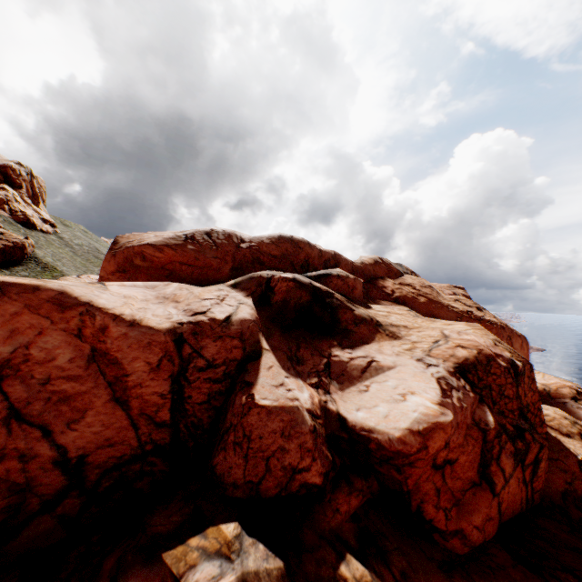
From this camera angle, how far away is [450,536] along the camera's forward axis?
40.1 feet

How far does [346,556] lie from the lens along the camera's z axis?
10.4m

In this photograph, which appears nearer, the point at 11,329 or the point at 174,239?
the point at 11,329

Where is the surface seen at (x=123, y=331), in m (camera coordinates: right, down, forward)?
(-7.77, 1.87, 13.47)

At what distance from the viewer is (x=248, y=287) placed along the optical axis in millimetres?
21406

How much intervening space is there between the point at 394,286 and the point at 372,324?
1164 centimetres

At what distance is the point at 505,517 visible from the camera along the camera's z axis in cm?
1423

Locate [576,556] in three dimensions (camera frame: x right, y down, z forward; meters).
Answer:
(12.25, 11.43, 12.50)

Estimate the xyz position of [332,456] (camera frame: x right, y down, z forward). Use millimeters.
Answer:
(1826, 7325, 12844)

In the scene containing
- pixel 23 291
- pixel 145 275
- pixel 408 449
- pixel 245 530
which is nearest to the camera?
pixel 245 530

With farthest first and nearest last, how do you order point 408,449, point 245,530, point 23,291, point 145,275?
1. point 145,275
2. point 23,291
3. point 408,449
4. point 245,530

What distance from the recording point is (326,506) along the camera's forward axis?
1158 cm

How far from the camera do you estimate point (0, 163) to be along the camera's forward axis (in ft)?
205

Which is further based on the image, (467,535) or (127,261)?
(127,261)

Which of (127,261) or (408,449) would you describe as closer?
(408,449)

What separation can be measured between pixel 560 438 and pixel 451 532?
14.7 meters

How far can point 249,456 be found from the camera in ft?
40.5

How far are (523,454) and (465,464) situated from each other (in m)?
4.04

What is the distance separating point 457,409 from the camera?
1348 centimetres

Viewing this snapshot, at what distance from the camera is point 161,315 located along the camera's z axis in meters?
15.7

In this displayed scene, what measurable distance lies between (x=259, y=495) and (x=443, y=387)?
1002 centimetres

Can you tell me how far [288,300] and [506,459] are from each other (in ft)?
48.0

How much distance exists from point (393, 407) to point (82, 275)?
92.6ft
